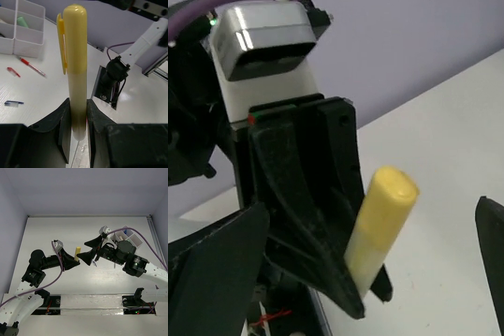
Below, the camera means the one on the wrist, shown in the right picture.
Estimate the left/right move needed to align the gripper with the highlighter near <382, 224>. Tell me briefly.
About 0.4 cm right.

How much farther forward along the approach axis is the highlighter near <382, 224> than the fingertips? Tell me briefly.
Approx. 0.9 cm.

